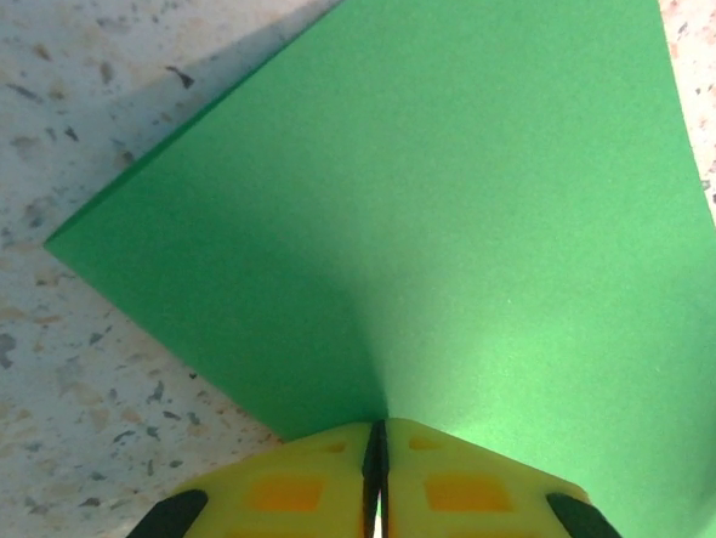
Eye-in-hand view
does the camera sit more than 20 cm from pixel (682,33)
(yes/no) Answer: No.
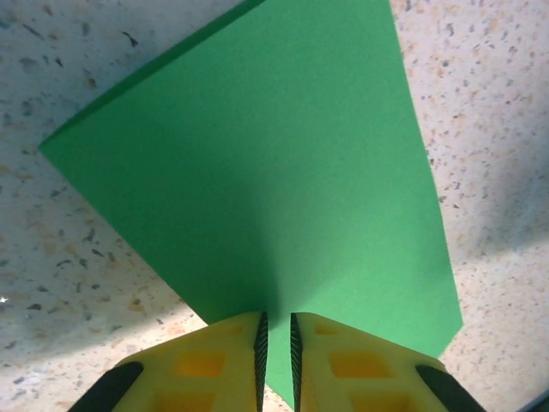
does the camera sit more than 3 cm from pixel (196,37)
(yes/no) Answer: Yes.
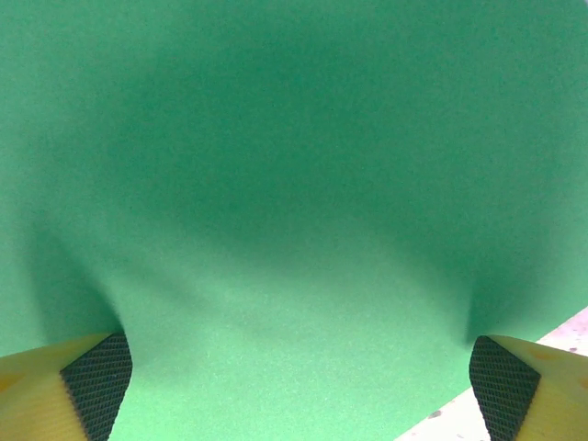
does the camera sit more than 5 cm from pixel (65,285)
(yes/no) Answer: Yes.
